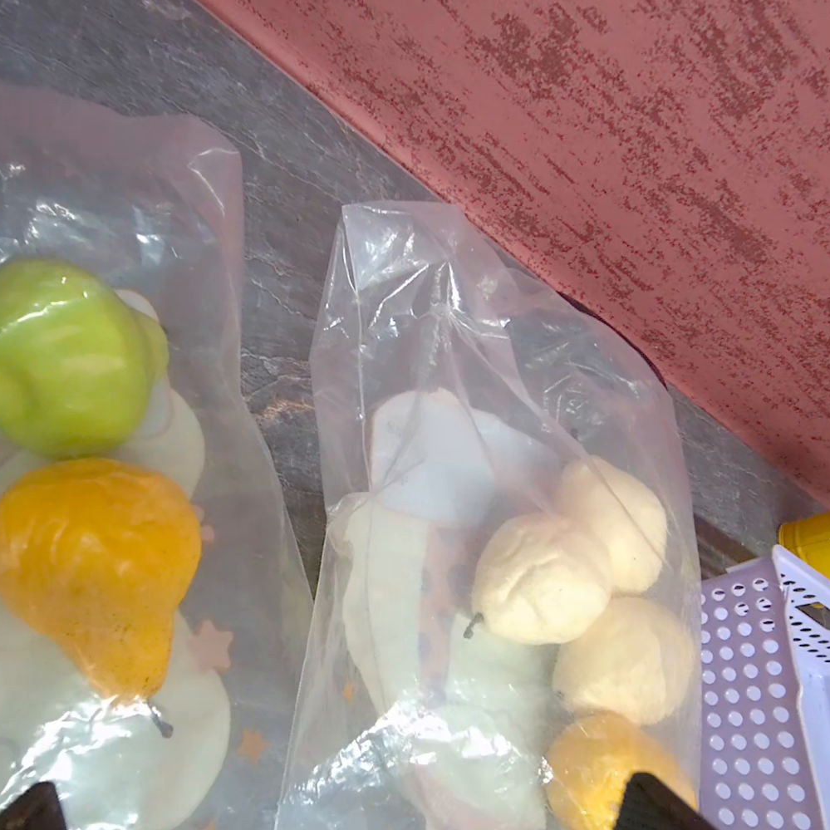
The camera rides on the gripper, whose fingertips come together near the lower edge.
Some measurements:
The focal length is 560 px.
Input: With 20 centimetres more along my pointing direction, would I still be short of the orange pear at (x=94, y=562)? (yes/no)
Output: no
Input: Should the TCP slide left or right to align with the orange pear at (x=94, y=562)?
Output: left
